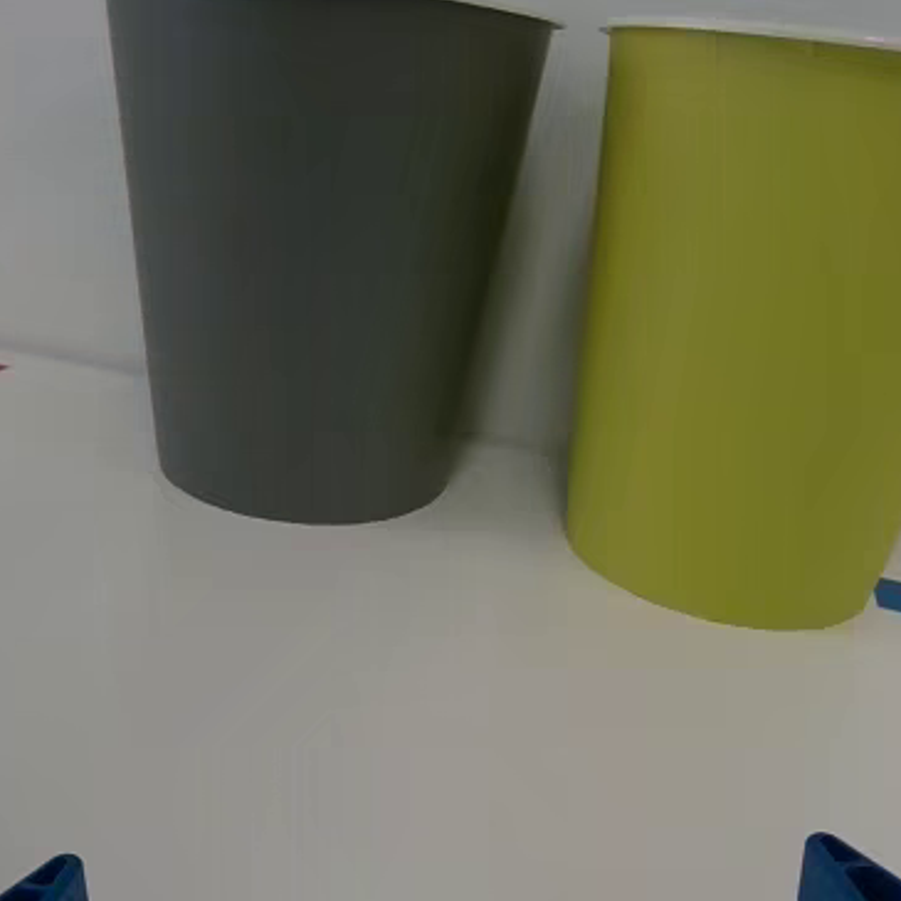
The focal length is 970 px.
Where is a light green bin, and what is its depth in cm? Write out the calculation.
Location: (796, 332)
Edges: (778, 628), (835, 41)
Span in the image = √((835 - 778)² + (628 - 41)²) = 590 px
Actual span ≈ 23.2 cm
Depth = focal length · actual span / span in the image = 970 · 23.2 / 590 = 38.1 cm
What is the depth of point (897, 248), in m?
0.342
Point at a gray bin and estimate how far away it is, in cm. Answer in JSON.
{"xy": [324, 248], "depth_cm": 40.2}
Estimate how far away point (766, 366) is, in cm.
37.5
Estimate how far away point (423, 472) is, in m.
0.496
